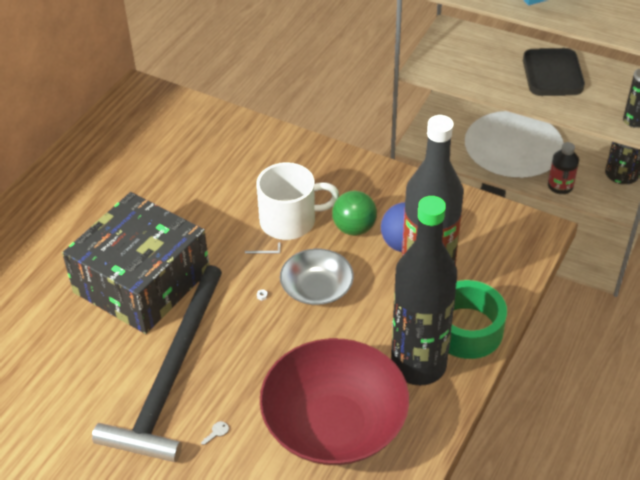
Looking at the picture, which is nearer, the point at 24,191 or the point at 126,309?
the point at 126,309

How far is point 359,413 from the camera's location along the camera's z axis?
1410mm

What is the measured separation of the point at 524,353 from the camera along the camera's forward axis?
2.615 meters

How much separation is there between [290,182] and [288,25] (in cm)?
196.7

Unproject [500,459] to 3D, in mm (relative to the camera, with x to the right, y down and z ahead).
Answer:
(400, 487, 2419)

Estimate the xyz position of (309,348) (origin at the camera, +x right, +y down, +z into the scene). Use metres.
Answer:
(-0.014, 0.142, 1.428)

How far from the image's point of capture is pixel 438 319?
1.345 m

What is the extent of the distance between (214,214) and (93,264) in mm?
245

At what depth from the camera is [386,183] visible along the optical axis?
1.703 metres

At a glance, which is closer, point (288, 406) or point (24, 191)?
point (288, 406)

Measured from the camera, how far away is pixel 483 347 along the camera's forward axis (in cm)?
145.6

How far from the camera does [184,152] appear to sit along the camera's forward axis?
175.9 centimetres

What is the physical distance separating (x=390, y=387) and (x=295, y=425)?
0.131 m

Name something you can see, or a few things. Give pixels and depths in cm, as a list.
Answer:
- bowl [334,401]: 142.3 cm

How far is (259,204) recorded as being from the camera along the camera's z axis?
161.0cm

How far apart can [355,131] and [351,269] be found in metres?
1.659

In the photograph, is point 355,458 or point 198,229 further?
point 198,229

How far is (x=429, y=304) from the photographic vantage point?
1.318 m
